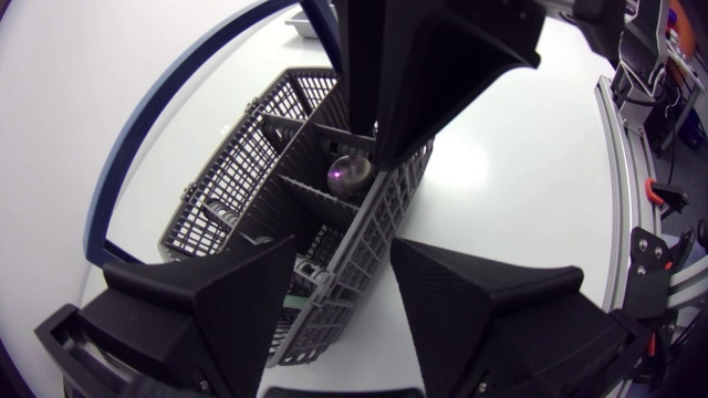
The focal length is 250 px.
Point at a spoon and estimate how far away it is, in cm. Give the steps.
Location: (349, 175)
Edges: (340, 157), (358, 192)
Span in the image = √((358 − 340)² + (192 − 157)²) = 39 px
Physical span ≈ 2.3 cm
Depth = focal length × physical span / span in the image = 250 × 2.3 / 39 = 14.7 cm
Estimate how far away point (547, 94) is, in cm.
27.3
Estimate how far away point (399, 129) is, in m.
0.089
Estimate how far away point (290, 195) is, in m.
0.193
